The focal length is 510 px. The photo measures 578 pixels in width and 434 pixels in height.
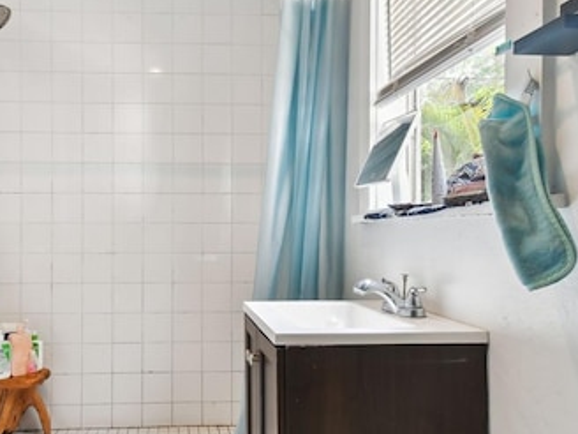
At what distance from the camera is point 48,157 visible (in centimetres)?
239

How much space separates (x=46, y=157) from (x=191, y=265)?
892 mm

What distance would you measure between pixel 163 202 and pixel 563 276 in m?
1.98

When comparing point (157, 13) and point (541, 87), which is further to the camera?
point (157, 13)

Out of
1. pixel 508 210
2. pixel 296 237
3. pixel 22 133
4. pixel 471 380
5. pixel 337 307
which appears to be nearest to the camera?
pixel 508 210

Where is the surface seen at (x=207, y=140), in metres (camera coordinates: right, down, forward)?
(-0.42, -0.38, 2.57)

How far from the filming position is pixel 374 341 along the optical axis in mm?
1025

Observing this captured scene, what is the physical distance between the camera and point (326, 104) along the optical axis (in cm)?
189

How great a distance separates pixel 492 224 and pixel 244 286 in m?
1.65

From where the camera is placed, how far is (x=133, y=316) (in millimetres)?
2447

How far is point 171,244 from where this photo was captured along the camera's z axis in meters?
2.51

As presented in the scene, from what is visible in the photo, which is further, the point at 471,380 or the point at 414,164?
the point at 414,164

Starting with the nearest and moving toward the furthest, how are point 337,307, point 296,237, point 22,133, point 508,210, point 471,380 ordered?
point 508,210
point 471,380
point 337,307
point 296,237
point 22,133

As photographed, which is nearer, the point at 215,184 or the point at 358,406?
the point at 358,406

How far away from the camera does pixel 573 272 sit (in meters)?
0.88

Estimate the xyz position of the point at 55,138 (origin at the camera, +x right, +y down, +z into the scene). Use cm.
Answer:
(-116, -39, 240)

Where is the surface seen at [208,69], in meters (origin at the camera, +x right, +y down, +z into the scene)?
(-0.42, -0.73, 2.58)

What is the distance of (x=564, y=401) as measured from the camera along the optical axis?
892mm

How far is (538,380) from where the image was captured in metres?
0.95

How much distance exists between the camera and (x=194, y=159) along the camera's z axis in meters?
2.55

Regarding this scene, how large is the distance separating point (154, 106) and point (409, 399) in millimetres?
1960

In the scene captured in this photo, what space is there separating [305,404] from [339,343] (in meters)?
0.14

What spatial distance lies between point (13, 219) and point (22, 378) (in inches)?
30.2
